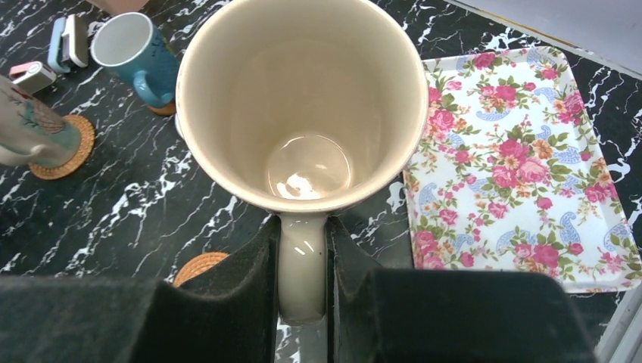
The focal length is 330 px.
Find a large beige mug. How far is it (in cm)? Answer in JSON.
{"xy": [301, 88], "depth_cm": 16.0}
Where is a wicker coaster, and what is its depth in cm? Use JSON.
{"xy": [45, 173], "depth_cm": 47.4}
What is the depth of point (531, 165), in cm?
37.3
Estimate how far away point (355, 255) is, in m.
0.096
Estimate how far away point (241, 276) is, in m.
0.080
